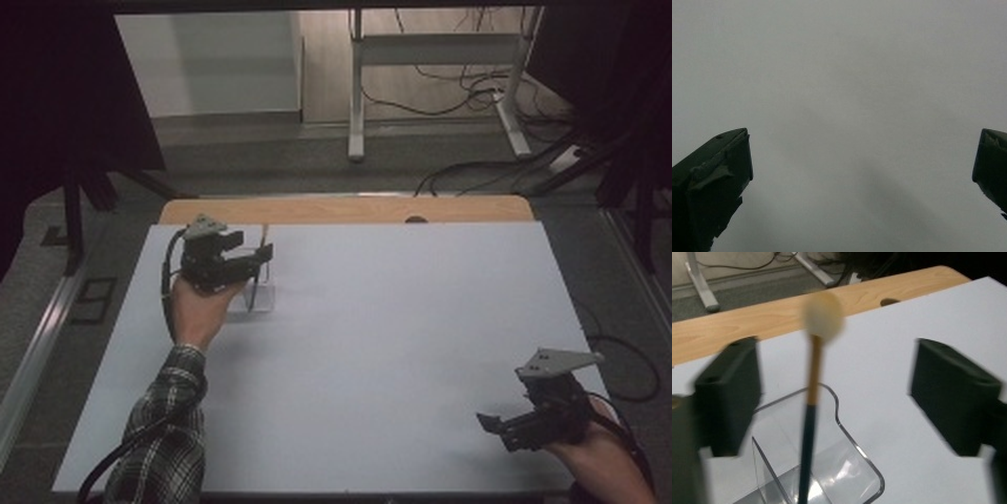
Question: what depth is the spot at pixel 675,293 at
[inches] Leave out the unit.
Answer: 51.0

Question: Distance between the spot at pixel 927,289 and the spot at pixel 683,293 please
[inches] Leave out the unit.
Answer: 52.1

Question: Please tell me the depth of the spot at pixel 860,440 as seen from the camera. [inches] Leave out the unit.
Answer: 9.3

Question: Tell me the distance from the viewpoint to the spot at pixel 683,293. [inches] Leave out the unit.
Answer: 51.6

Question: Is the spot at pixel 927,289 nearer than 10 inches to the camera or not?
Answer: Nope

Question: Judging by depth only, is the spot at pixel 765,360 nearer to the viewer than the spot at pixel 887,457?
Answer: Nope

Question: If I'm looking through this camera, how far away is the spot at pixel 885,392 (inches)? Leave out the unit.
Answer: 11.1

Question: distance from the spot at pixel 885,392 to the spot at pixel 765,360 (inches)? Leave out the unit.
Answer: 5.4

